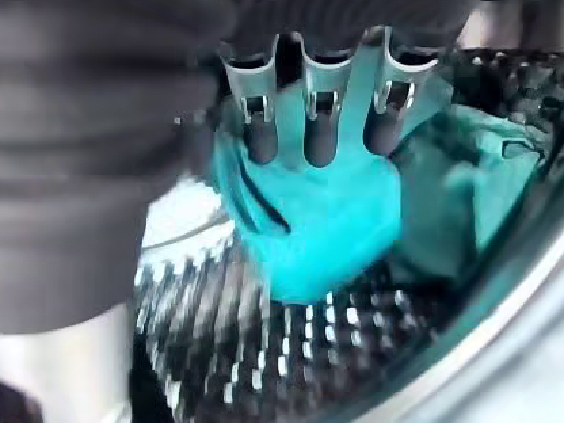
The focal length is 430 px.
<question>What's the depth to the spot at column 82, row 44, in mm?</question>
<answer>I'd estimate 51 millimetres.</answer>
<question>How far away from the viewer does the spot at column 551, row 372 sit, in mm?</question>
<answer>Around 173 millimetres.</answer>
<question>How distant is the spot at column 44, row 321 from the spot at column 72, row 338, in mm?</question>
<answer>~6 millimetres</answer>
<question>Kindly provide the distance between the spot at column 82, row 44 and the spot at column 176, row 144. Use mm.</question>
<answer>They're about 19 millimetres apart.</answer>
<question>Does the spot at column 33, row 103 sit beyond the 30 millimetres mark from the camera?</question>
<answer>yes</answer>
